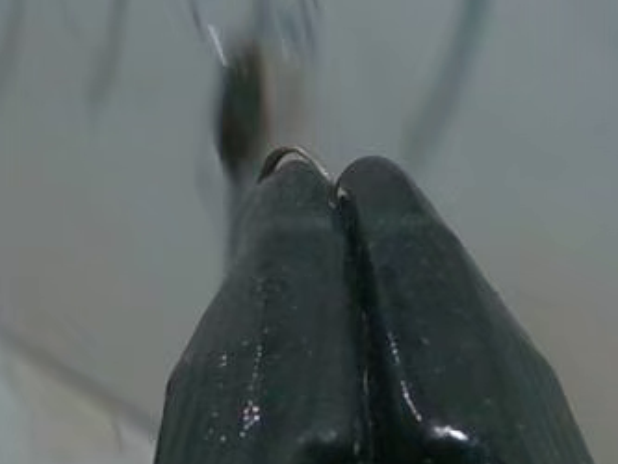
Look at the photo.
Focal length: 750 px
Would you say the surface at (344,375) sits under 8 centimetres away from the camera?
Yes.
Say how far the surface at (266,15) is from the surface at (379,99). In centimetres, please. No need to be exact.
4 centimetres.
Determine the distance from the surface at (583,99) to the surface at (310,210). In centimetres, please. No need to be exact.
7 centimetres.
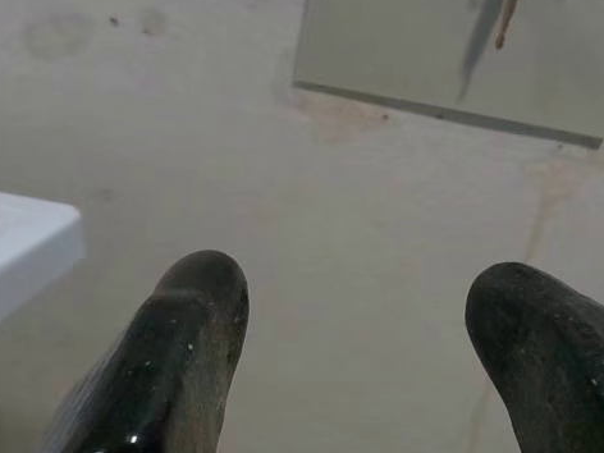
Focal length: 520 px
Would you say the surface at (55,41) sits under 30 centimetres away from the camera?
No.
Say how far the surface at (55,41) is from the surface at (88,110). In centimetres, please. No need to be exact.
8 centimetres.
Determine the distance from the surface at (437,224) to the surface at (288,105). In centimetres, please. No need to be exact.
19 centimetres.
